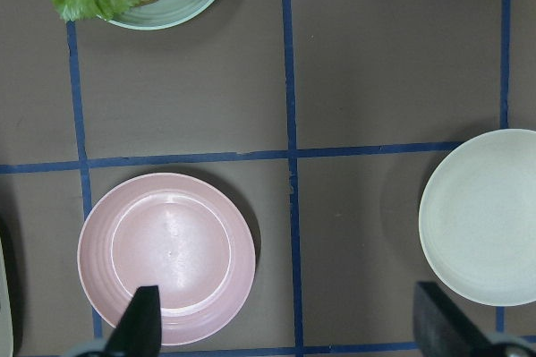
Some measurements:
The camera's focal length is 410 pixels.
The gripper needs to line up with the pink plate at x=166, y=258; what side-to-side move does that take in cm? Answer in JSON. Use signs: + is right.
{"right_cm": -11.7}
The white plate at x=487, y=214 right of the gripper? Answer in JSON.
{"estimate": true}
